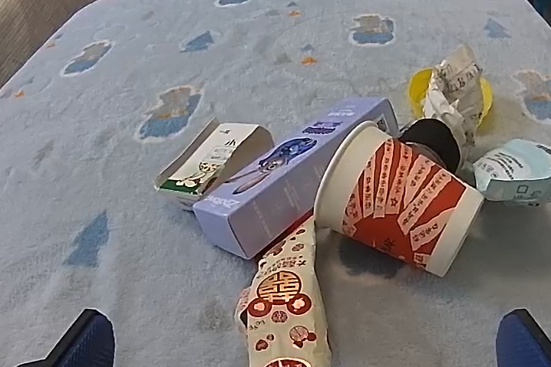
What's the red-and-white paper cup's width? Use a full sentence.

The red-and-white paper cup is approximately 3.2 inches in width.

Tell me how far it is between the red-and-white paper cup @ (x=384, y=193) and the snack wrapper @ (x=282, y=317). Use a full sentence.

The Euclidean distance from the red-and-white paper cup @ (x=384, y=193) to the snack wrapper @ (x=282, y=317) measures 3.3 inches.

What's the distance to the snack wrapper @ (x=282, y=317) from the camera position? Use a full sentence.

Along the camera's viewing axis, the snack wrapper @ (x=282, y=317) is 8.3 inches out.

